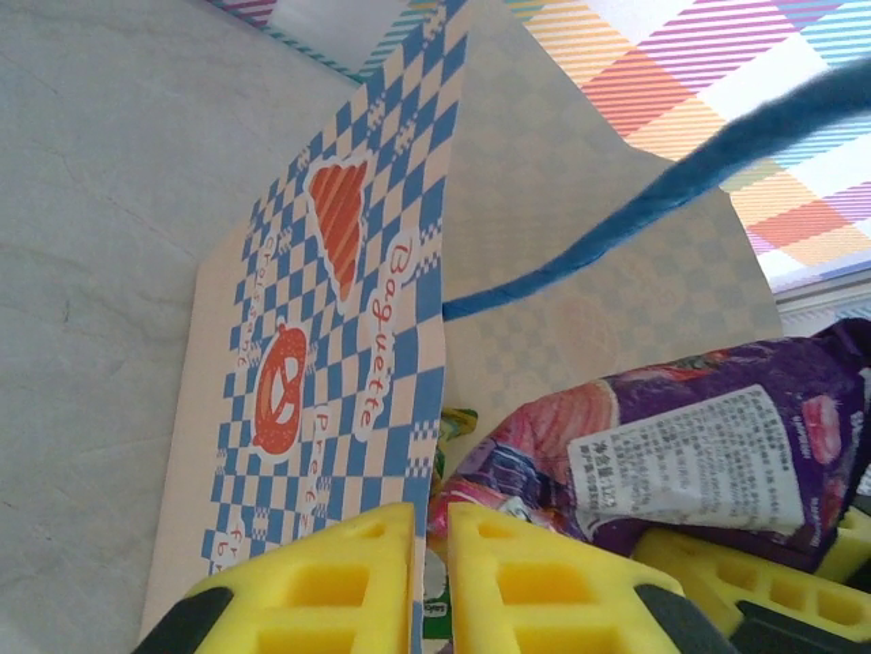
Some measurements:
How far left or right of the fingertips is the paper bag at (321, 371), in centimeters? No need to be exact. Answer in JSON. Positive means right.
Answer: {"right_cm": -3}
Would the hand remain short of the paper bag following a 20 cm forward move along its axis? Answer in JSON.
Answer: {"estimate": false}
